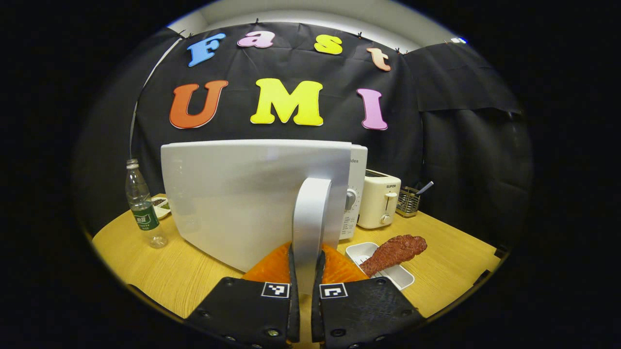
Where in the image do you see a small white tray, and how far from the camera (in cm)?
<403, 277>, 16 centimeters
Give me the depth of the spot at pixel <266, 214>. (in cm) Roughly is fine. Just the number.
13
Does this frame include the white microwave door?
yes
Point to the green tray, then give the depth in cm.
not in this picture
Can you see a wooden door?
no
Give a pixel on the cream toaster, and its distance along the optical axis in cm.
<379, 200>, 35 centimeters
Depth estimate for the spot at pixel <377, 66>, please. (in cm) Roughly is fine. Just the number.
70
